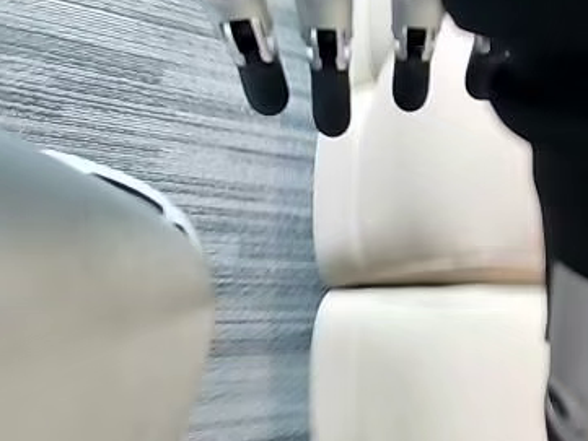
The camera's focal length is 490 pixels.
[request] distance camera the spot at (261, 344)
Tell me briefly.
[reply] About 635 mm.
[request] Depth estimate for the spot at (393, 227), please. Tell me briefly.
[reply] 380 mm.
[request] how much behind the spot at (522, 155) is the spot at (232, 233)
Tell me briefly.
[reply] Just about 342 mm.
